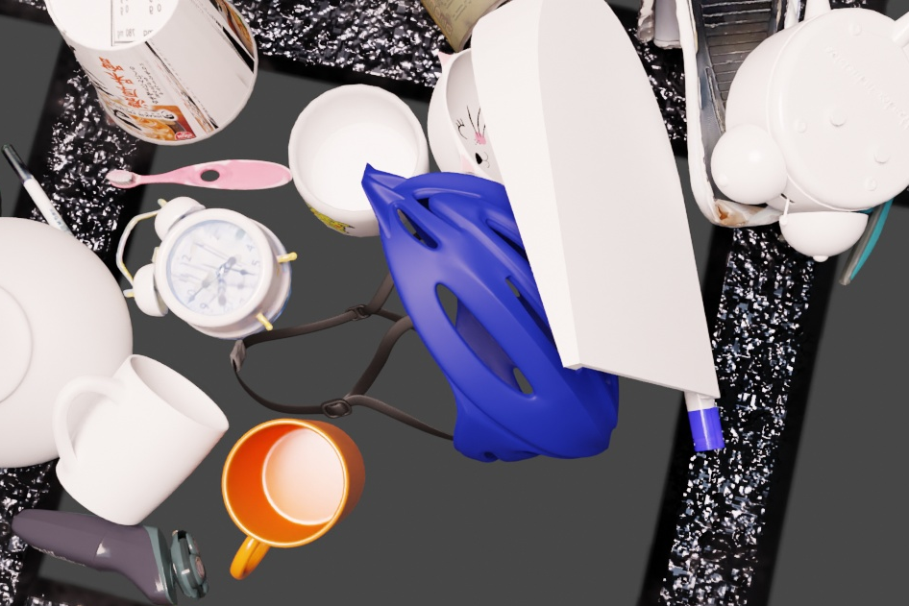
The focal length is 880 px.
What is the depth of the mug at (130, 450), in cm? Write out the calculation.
Endpoints: (182, 375), (66, 491)
True size ≈ 10.8 cm
Size in pixels = √((182 − 66)² + (491 − 375)²) = 164 px
Depth = focal length × true size ÷ size in pixels = 880 × 10.8 ÷ 164 = 58.0 cm
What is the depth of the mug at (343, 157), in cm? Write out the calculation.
Endpoints: (359, 84), (359, 237)
True size ≈ 10.6 cm
Size in pixels = 237 − 84 = 153 px
Depth = focal length × true size ÷ size in pixels = 880 × 10.6 ÷ 153 = 61.0 cm
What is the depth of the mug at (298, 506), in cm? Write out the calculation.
Endpoints: (252, 427), (252, 571)
True size ≈ 9.4 cm
Size in pixels = 571 − 427 = 144 px
Depth = focal length × true size ÷ size in pixels = 880 × 9.4 ÷ 144 = 57.4 cm
